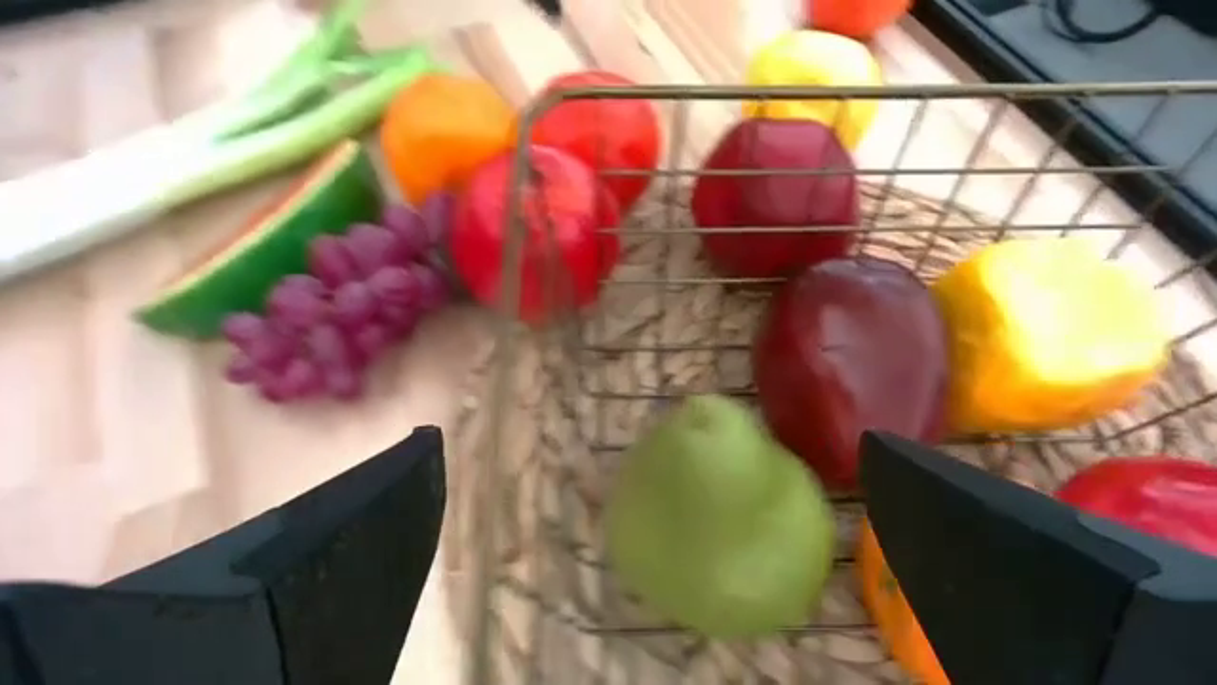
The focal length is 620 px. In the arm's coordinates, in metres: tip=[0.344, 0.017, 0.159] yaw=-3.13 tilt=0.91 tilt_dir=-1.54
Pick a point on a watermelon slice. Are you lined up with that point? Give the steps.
Watermelon slice: pixel (335, 198)
Where the gripper would land if lowered straight down: (642, 574)
Error right in the picture ≈ -0.152 m
Error up in the picture ≈ 0.187 m
Picture right, in the arm's axes = (cos(yaw), sin(yaw)) = (cos(-3.13), sin(-3.13)) = (-1.000, -0.012)
Picture up, in the arm's axes = (-sin(yaw), cos(yaw)) = (0.012, -1.000)
Move = error right × picture right + error up × picture up = -0.152 × (-1.000, -0.012) + 0.187 × (0.012, -1.000) = (0.154, -0.185) m
Goal = tip + move = (0.344, 0.017) + (0.154, -0.185) = (0.498, -0.168) m
Distance to move = √(0.154² + (-0.185)²) = 0.241 m
Lined up (within 0.02 m)? 0.241 ≥ 0.02, so no
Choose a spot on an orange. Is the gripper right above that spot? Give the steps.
Orange: pixel (449, 117)
Where the gripper would land if lowered straight down: (642, 574)
Error right in the picture ≈ -0.090 m
Error up in the picture ≈ 0.211 m
Picture right, in the arm's axes = (cos(yaw), sin(yaw)) = (cos(-3.13), sin(-3.13)) = (-1.000, -0.012)
Picture up, in the arm's axes = (-sin(yaw), cos(yaw)) = (0.012, -1.000)
Move = error right × picture right + error up × picture up = -0.090 × (-1.000, -0.012) + 0.211 × (0.012, -1.000) = (0.093, -0.210) m
Goal = tip + move = (0.344, 0.017) + (0.093, -0.210) = (0.437, -0.193) m
Distance to move = √(0.093² + (-0.210)²) = 0.230 m
Lined up (within 0.02 m)? 0.230 ≥ 0.02, so no
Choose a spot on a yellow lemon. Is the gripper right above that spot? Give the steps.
Yellow lemon: pixel (1054, 322)
Where the gripper would land if lowered straight down: (642, 574)
Error right in the picture ≈ 0.151 m
Error up in the picture ≈ 0.083 m
Picture right, in the arm's axes = (cos(yaw), sin(yaw)) = (cos(-3.13), sin(-3.13)) = (-1.000, -0.012)
Picture up, in the arm's axes = (-sin(yaw), cos(yaw)) = (0.012, -1.000)
Move = error right × picture right + error up × picture up = 0.151 × (-1.000, -0.012) + 0.083 × (0.012, -1.000) = (-0.150, -0.085) m
Goal = tip + move = (0.344, 0.017) + (-0.150, -0.085) = (0.194, -0.068) m
Distance to move = √((-0.150)² + (-0.085)²) = 0.172 m
Lined up (within 0.02 m)? 0.172 ≥ 0.02, so no
